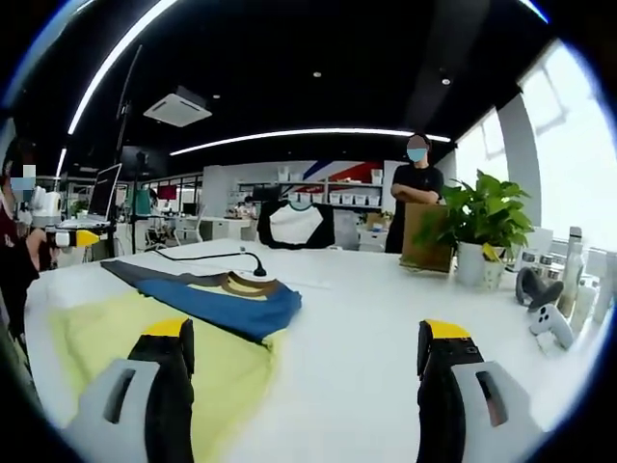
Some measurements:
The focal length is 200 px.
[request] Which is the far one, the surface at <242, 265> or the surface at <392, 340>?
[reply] The surface at <242, 265>.
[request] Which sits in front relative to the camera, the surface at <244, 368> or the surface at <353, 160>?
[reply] The surface at <244, 368>.
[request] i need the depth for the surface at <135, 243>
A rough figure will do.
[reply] ~1.5 m.
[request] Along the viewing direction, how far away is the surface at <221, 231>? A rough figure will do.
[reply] ~3.4 m.
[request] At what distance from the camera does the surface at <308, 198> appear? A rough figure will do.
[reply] ~5.3 m.
